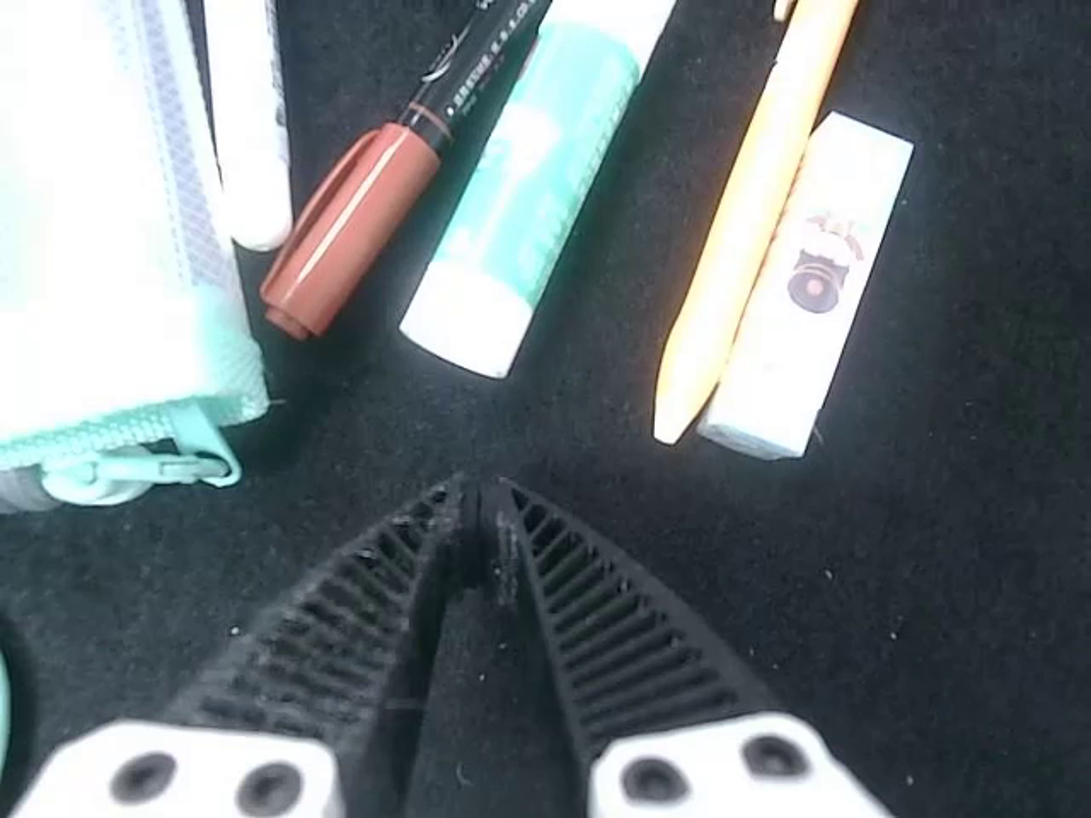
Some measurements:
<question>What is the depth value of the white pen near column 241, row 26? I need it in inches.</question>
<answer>5.3 inches</answer>
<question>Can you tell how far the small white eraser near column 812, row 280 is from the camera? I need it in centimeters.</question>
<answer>13.4 centimeters</answer>
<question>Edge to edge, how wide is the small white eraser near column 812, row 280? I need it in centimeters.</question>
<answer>1.7 centimeters</answer>
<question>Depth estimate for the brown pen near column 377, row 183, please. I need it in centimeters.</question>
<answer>13.4 centimeters</answer>
